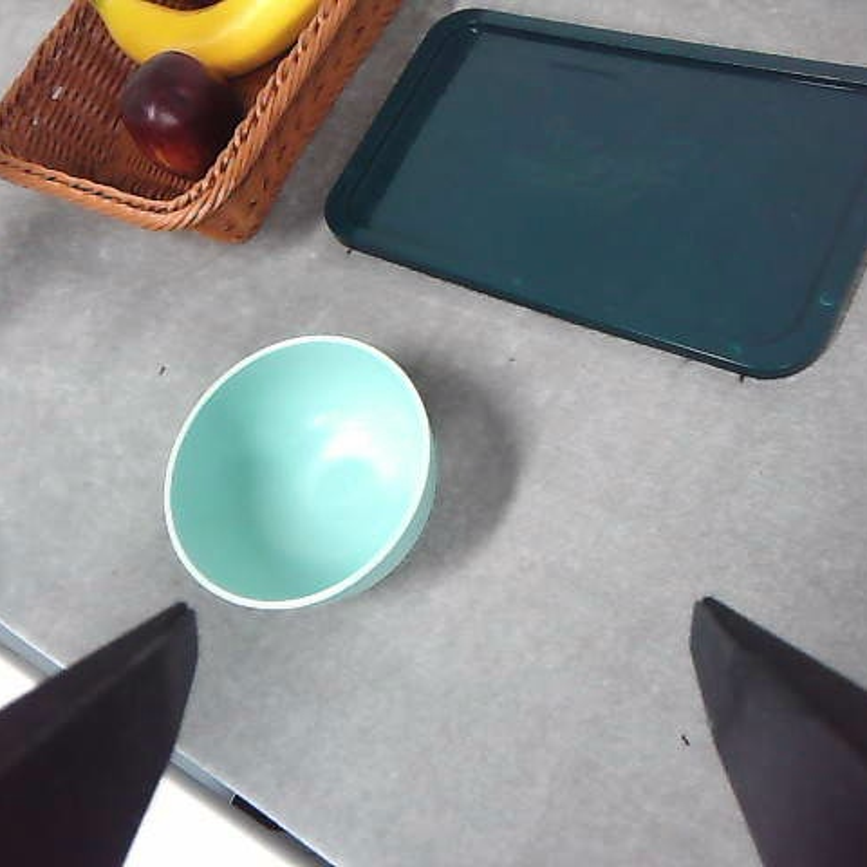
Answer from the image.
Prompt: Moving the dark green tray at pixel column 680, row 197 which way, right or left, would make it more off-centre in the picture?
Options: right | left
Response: right

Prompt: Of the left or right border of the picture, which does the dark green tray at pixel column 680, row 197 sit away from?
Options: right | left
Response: left

